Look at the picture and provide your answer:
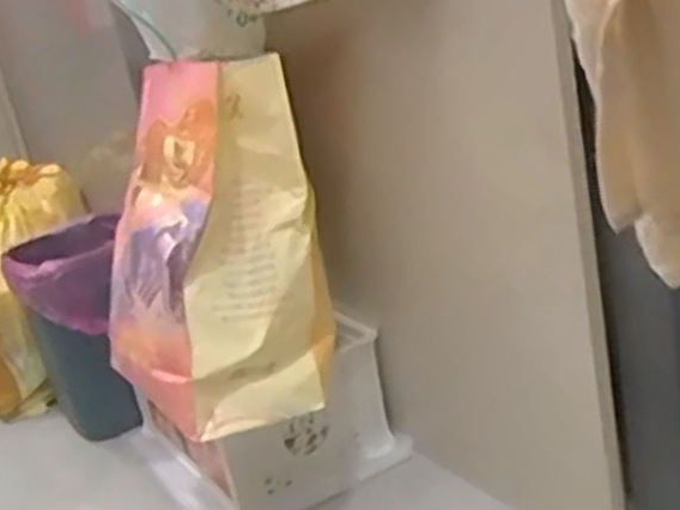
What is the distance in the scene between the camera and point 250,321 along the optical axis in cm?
88.9

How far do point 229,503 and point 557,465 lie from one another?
0.36 m

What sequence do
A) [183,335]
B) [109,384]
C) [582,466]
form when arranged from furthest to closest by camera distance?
[109,384]
[582,466]
[183,335]

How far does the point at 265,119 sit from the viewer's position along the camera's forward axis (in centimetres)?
88.9

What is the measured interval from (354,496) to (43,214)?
63.0 cm

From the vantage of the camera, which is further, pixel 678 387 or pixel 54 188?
pixel 54 188

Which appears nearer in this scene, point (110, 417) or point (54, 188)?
point (110, 417)

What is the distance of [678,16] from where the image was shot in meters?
0.36

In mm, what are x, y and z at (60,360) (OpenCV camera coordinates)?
(-358, 136, 1229)

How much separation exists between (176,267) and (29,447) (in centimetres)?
54.3

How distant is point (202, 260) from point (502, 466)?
1.395 ft

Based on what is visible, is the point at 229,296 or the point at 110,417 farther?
the point at 110,417

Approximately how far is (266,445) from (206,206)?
0.29 metres

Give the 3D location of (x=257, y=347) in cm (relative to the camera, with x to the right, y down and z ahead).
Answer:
(-7.6, 8.6, 89.2)

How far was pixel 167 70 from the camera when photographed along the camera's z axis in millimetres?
934

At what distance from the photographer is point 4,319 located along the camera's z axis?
1302mm

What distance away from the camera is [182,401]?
89.0 centimetres

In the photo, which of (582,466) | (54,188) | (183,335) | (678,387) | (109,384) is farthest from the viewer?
(54,188)

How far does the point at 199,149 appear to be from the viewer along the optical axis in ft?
2.83

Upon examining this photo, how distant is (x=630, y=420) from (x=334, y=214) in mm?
378

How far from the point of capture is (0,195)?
1.36 m

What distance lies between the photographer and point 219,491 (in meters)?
1.05

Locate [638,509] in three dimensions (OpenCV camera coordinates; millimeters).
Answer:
(247, 210, 790)
